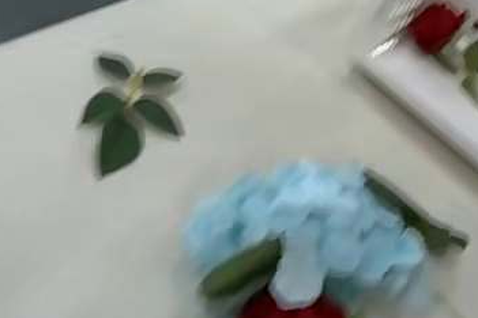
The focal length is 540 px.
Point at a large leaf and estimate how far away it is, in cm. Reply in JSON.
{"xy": [120, 143], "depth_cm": 49.6}
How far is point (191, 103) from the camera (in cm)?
57.9
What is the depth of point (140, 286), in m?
0.42
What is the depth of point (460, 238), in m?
0.60
